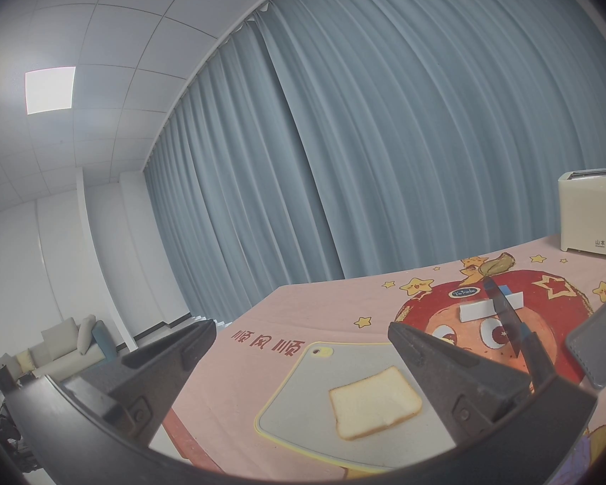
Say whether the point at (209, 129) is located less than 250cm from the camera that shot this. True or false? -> true
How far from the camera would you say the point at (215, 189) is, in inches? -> approximately 62.0in
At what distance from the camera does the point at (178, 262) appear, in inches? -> approximately 98.4in
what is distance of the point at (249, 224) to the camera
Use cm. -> approximately 145.1cm
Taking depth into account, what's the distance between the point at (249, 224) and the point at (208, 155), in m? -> approximately 0.815m
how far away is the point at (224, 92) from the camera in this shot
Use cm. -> approximately 122.4cm
